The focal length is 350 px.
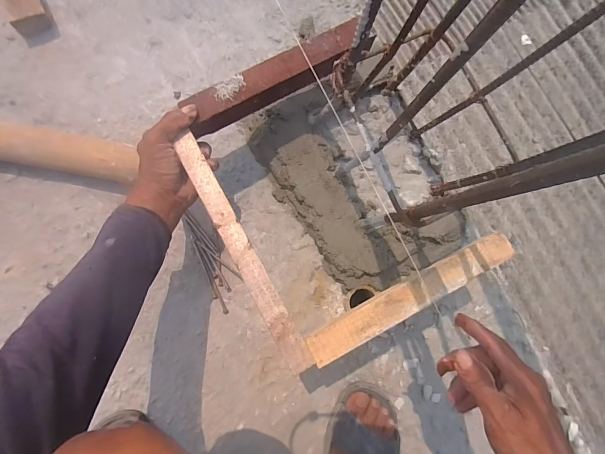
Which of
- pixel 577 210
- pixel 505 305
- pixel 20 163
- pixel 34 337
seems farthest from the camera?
pixel 577 210

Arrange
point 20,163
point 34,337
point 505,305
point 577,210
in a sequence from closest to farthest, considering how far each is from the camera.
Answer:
point 34,337, point 20,163, point 505,305, point 577,210

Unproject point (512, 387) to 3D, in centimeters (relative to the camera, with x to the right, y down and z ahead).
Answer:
(18.5, 14.1, 30.9)

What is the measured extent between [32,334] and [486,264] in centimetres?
46.6

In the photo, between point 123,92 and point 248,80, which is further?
point 123,92

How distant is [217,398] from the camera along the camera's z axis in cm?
54.0

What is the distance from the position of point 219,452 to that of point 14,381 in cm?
37.1

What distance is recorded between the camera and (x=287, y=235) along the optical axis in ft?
1.87

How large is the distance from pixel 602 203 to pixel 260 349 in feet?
5.83

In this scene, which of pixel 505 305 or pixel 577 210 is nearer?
pixel 505 305

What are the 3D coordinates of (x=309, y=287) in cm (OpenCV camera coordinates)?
(1.1, 9.8, 57.0)

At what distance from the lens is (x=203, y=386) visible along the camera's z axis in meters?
0.54

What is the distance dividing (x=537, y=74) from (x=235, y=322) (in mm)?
1810

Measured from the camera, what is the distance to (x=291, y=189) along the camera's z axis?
0.55 metres

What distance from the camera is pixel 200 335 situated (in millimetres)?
551

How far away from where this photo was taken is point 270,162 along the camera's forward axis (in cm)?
56.7

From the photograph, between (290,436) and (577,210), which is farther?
(577,210)

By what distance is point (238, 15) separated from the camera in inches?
23.19

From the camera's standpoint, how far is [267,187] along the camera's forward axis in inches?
22.44

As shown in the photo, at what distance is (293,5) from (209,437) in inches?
27.61

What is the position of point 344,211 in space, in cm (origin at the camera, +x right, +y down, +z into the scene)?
(6.5, -2.4, 54.2)

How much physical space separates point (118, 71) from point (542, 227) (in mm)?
1672

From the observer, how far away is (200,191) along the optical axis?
1.346 feet
